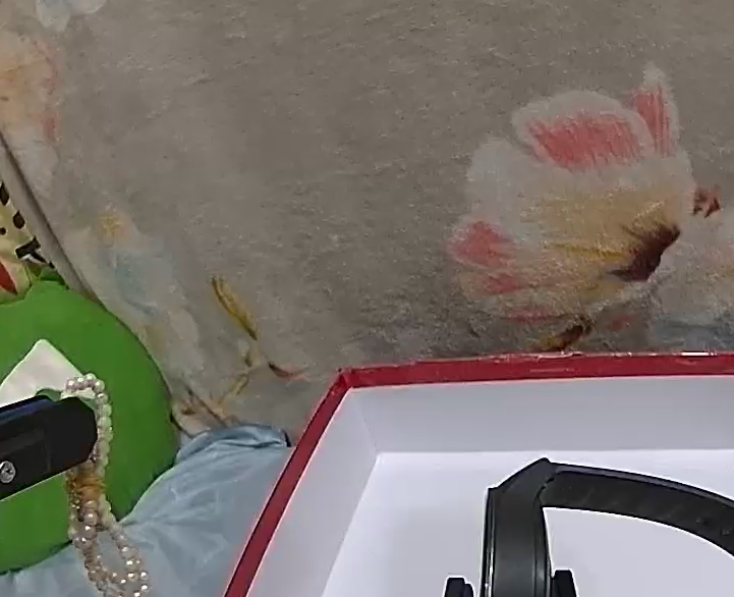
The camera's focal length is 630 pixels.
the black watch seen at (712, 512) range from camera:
11.8 cm.
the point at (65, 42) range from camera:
49.3 cm.
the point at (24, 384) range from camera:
60.8 cm.
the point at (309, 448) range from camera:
43.3 cm.
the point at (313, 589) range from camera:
40.4 cm.
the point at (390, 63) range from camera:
40.0 cm.
